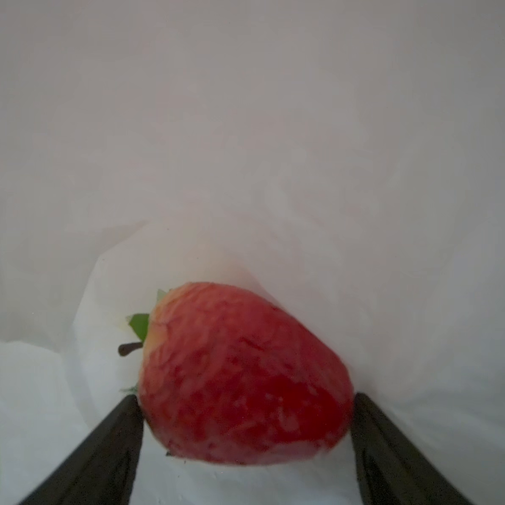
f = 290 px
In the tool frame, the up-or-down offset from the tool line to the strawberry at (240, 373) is 24 mm up.
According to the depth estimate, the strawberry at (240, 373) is 77 mm from the camera.
